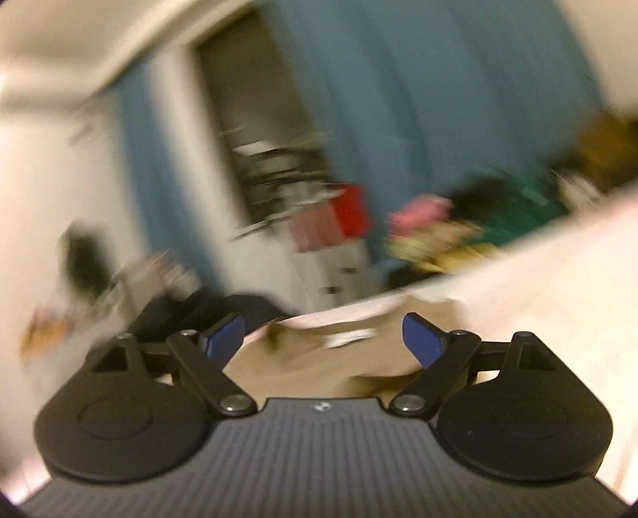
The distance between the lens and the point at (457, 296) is 36 cm.
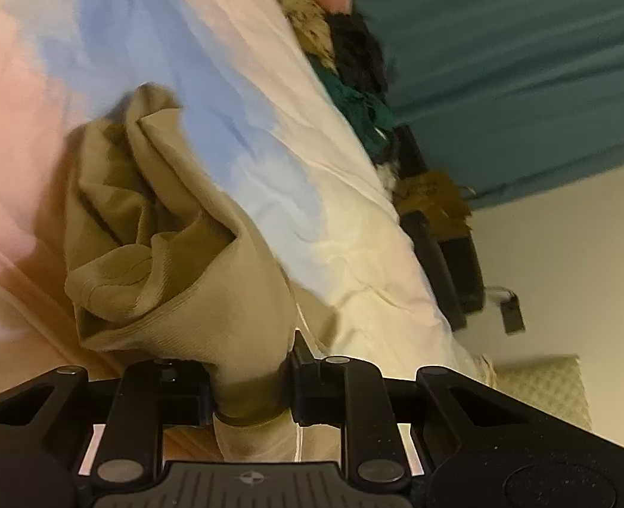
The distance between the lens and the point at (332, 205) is 56 cm.
